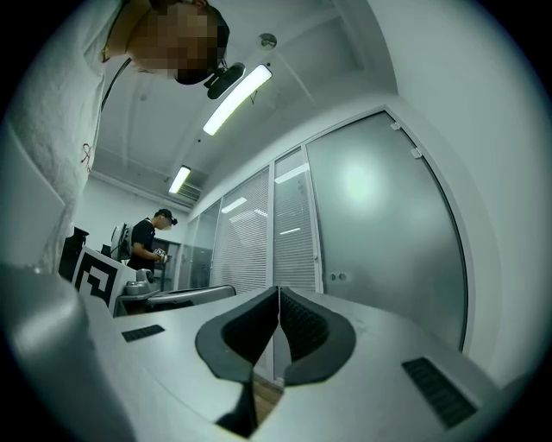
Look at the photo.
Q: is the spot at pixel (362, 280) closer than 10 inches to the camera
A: No.
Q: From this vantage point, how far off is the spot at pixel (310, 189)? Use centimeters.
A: 102.2
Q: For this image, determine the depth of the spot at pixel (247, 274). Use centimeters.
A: 118.5
